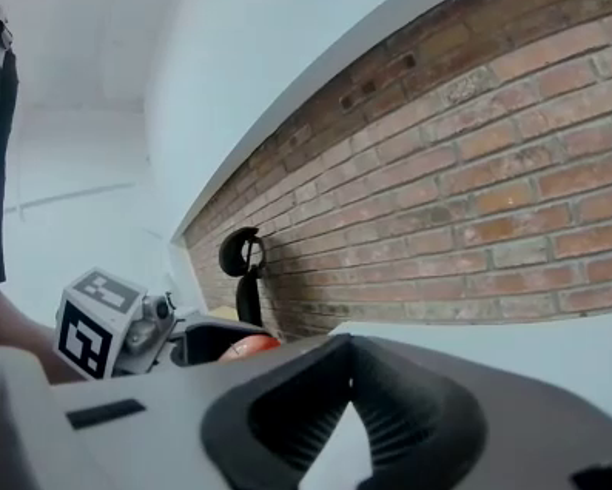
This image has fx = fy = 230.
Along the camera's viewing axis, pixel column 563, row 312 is 26.8 centimeters out.
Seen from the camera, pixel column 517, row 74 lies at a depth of 23.2 centimeters.
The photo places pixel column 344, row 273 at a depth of 69.1 centimeters.
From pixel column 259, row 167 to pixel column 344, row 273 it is 52.3 centimeters.
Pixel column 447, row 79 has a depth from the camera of 32.8 centimeters.
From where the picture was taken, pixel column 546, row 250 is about 27.7 centimeters away.
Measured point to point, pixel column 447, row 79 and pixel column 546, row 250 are 38.0 centimeters apart.
